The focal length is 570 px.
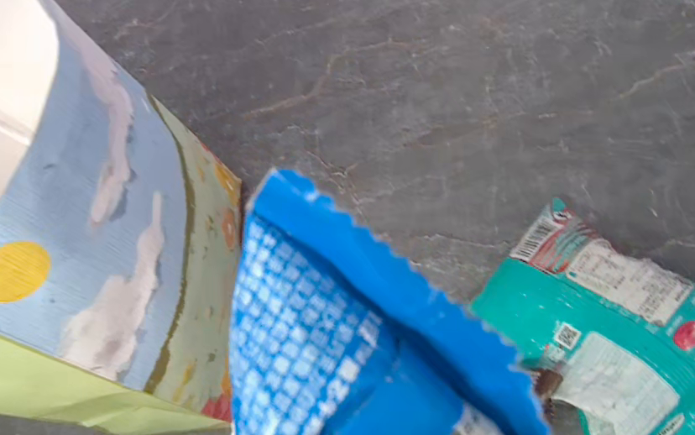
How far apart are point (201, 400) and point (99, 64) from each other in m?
0.223

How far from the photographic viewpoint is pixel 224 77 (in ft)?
1.928

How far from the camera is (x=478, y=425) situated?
7.3 centimetres

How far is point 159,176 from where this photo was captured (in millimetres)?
328

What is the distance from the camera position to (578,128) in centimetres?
45.2

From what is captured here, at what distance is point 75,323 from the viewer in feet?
0.897

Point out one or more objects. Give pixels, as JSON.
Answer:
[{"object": "blue packet", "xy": [314, 351]}]

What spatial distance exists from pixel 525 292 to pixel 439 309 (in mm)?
324

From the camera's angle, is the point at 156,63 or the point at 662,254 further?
the point at 156,63

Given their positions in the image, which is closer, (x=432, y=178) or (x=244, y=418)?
(x=244, y=418)

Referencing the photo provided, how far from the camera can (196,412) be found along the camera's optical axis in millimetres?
386

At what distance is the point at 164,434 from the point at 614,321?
1.114 ft

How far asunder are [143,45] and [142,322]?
0.430 m

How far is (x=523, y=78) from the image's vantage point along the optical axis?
0.482 meters

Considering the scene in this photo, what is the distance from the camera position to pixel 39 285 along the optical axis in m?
0.248

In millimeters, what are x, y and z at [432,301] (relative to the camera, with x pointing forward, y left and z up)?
(73, -10, -10)

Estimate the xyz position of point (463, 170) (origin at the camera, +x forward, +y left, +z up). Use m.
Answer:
(0.466, -0.090, 0.036)

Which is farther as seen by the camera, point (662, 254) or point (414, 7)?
point (414, 7)
